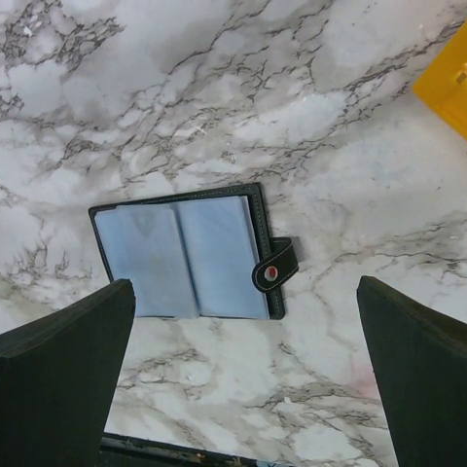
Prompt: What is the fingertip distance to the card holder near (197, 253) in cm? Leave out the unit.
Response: 14.5

